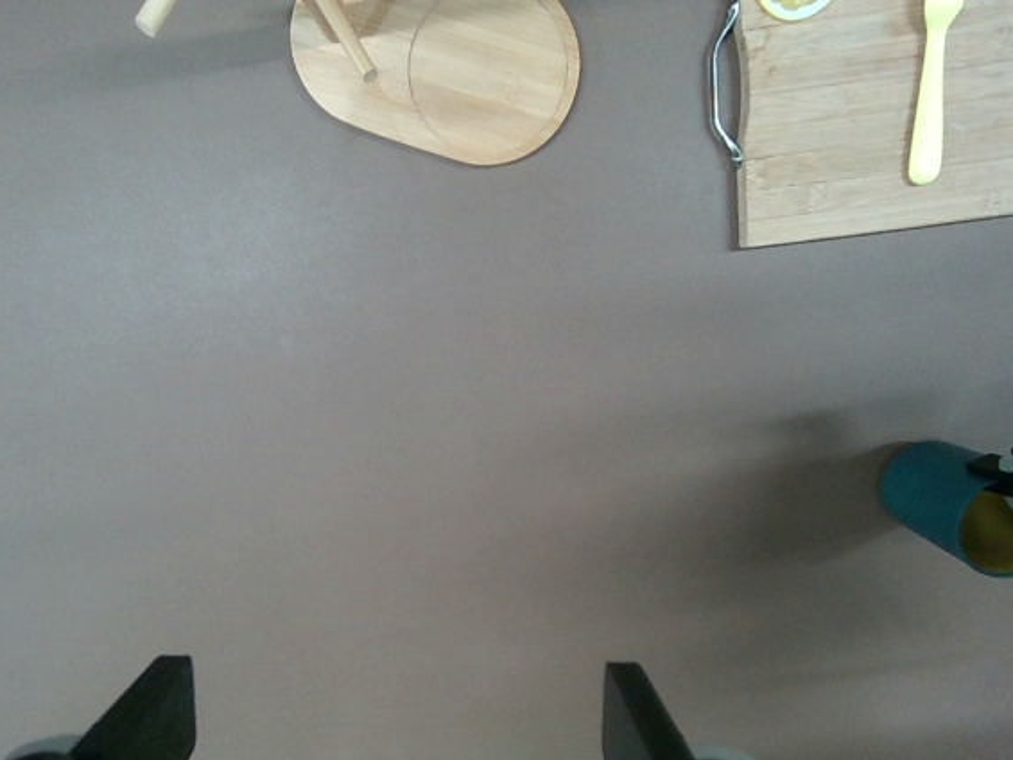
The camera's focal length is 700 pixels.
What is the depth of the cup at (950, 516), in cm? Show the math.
Actual span ≈ 5.9 cm
Endpoints: (934, 543), (976, 475)
Span in the image = √((976 − 934)² + (543 − 475)²) = 80 px
Distance = focal length × actual span / span in the image = 700 × 5.9 / 80 = 51.6 cm
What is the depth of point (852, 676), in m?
0.64
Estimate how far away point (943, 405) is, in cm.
57.7
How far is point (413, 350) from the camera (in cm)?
57.6
